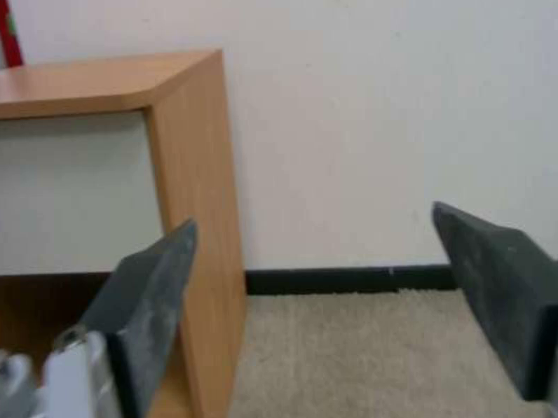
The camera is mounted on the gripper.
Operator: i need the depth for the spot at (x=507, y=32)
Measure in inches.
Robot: 24.5 inches, roughly.
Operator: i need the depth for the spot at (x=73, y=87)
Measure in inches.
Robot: 15.6 inches, roughly.
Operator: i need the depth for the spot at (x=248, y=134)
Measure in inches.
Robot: 28.5 inches, roughly.
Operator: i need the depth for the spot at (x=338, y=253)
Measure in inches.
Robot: 31.6 inches, roughly.
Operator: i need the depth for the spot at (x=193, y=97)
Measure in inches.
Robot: 18.9 inches, roughly.
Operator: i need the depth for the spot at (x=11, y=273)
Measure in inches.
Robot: 17.5 inches, roughly.
